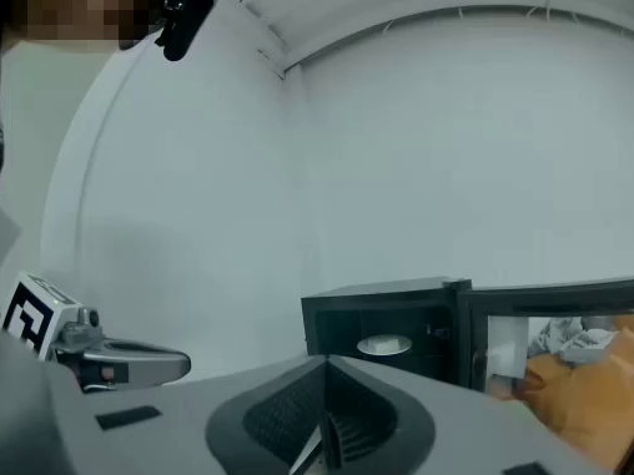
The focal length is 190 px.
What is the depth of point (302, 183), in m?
1.053
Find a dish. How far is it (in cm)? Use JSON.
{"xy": [385, 347], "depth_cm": 48.1}
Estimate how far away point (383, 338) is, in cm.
51.8
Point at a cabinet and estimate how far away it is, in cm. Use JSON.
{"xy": [365, 306], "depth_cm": 41.2}
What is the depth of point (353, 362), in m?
0.100
